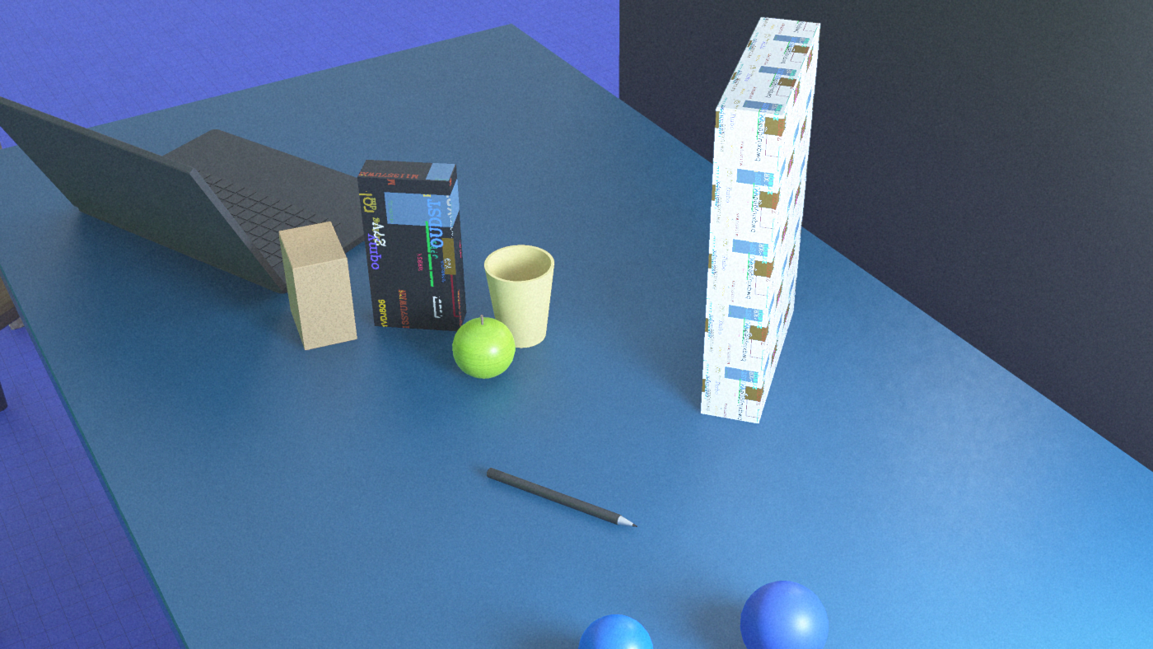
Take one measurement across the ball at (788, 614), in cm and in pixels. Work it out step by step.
Actual size ≈ 6.3 cm
Edges: (741, 614), (826, 614)
Apparent size = 826 − 741 = 85 px
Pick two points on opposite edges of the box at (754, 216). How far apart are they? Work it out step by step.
Actual size ≈ 37.2 cm
Edges: (735, 418), (773, 18)
Apparent size = √((773 − 735)² + (418 − 18)²) = 402 px
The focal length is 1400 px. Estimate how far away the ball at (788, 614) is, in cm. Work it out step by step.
Distance from the camera = focal length × actual size ÷ apparent size = 1400 × 6.3 ÷ 85 = 103.8 cm
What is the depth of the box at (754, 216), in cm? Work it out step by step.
Distance from the camera = focal length × actual size ÷ apparent size = 1400 × 37.2 ÷ 402 = 129.6 cm
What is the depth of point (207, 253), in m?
1.528
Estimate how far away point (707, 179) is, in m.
1.702
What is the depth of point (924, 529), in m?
1.200
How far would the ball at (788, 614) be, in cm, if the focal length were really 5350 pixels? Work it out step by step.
Distance from the camera = focal length × actual size ÷ apparent size = 5350 × 6.3 ÷ 85 = 396.5 cm
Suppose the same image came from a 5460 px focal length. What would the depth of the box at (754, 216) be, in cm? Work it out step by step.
Distance from the camera = focal length × actual size ÷ apparent size = 5460 × 37.2 ÷ 402 = 505.3 cm
